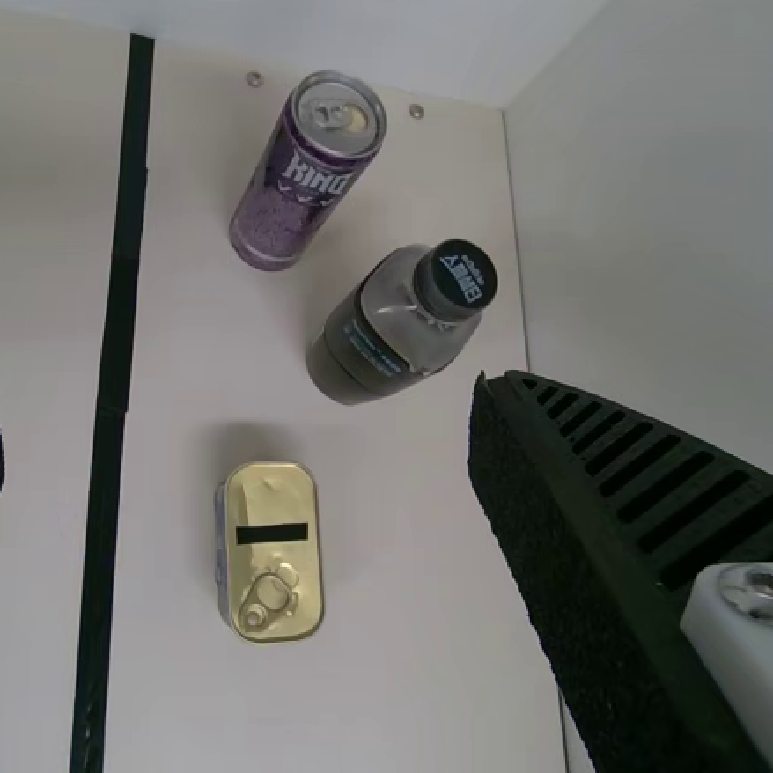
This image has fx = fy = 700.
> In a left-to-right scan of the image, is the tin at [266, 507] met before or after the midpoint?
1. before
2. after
1. before
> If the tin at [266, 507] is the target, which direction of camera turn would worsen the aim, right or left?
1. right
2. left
1. right
